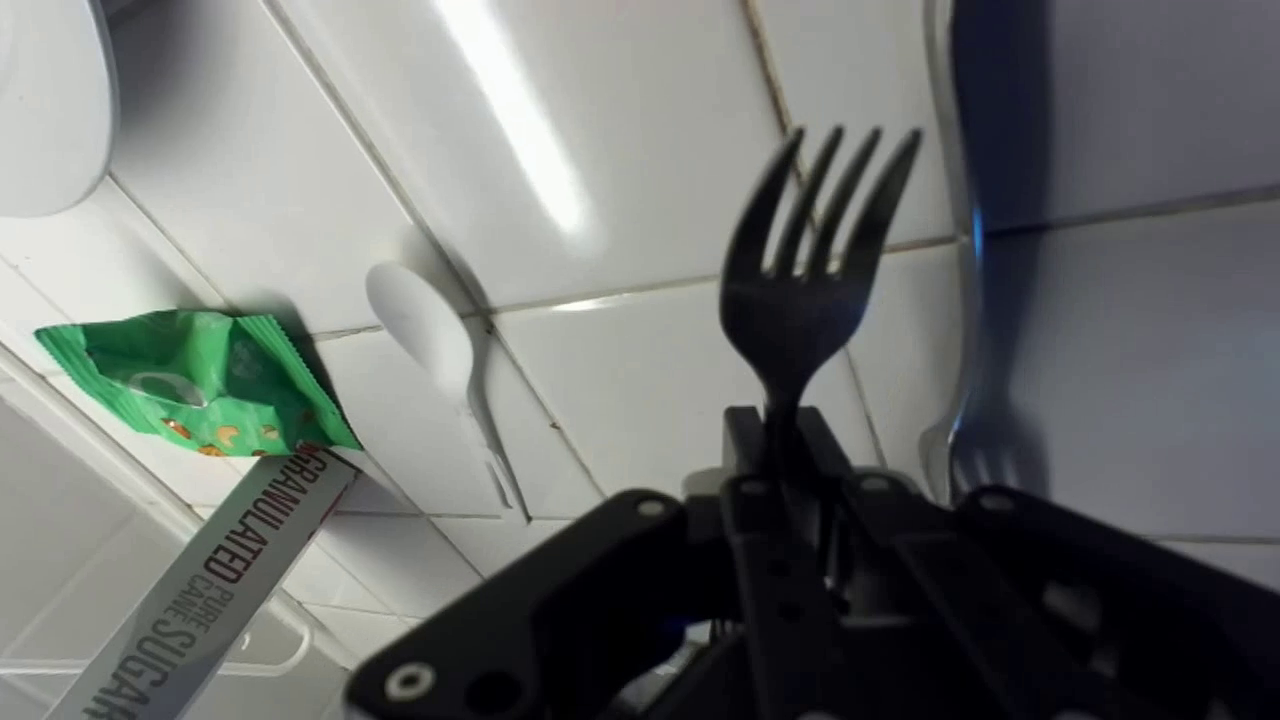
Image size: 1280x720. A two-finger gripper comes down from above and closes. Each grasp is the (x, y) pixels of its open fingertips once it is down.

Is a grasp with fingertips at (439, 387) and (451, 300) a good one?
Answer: No

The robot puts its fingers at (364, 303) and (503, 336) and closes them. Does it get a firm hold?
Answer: Yes

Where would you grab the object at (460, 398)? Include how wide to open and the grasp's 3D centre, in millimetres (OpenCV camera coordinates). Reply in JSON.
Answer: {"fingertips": [[342, 317], [537, 324]], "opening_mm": 79, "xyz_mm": [-69, -15, 239]}

